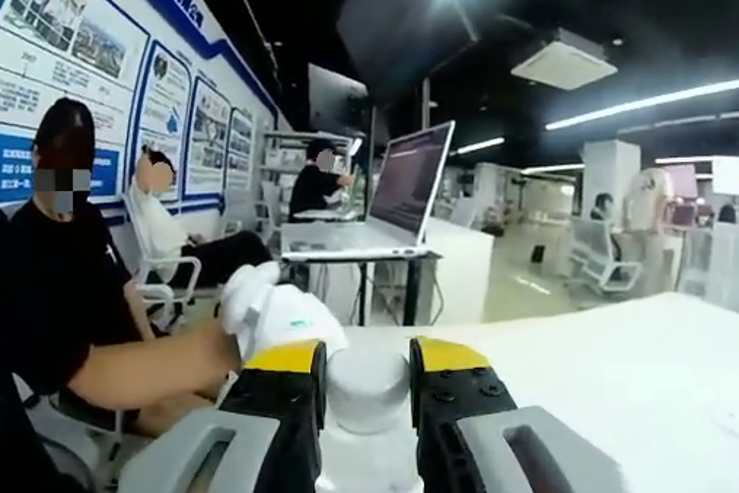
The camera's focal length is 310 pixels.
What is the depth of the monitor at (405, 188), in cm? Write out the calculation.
Physical span ≈ 22.1 cm
Edges: (395, 227), (422, 131)
Apparent span = sqrt((422 - 395)^2 + (227 - 131)^2) = 100 px
Distance = focal length * physical span / apparent span = 310 * 22.1 / 100 = 68.5 cm
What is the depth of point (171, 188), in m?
2.04
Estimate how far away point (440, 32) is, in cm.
47.5
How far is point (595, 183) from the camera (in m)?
4.10
